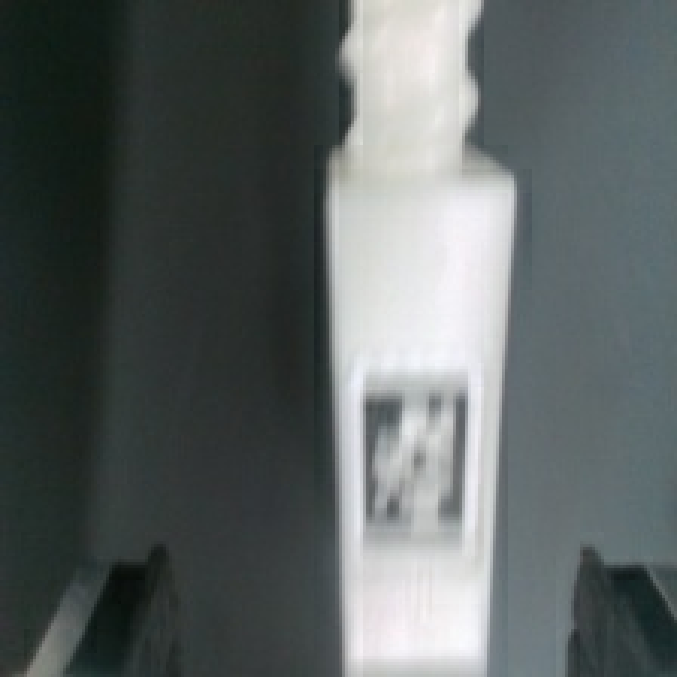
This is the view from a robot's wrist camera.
Operator: I need to know which is nearer the camera, the leg @ (424, 364) or point (515, 167).
(A) the leg @ (424, 364)
(B) point (515, 167)
Robot: (A) the leg @ (424, 364)
Operator: distance from camera to point (282, 321)?
(A) 3.2 in
(B) 8.0 in
(C) 5.0 in
Robot: (C) 5.0 in
Operator: How far is point (578, 95) from where the picture was taken?
(A) 4.6 in
(B) 2.3 in
(C) 9.3 in
(D) 18.7 in
Robot: (A) 4.6 in
Operator: Next: point (104, 152) or point (10, 560), which is closer to the camera?
(A) point (10, 560)
(B) point (104, 152)
Robot: (B) point (104, 152)
Operator: Find the real distance, not the image one, between the leg @ (424, 364) and point (104, 152).
(A) 2.2 in
(B) 3.3 in
(C) 1.5 in
Robot: (B) 3.3 in
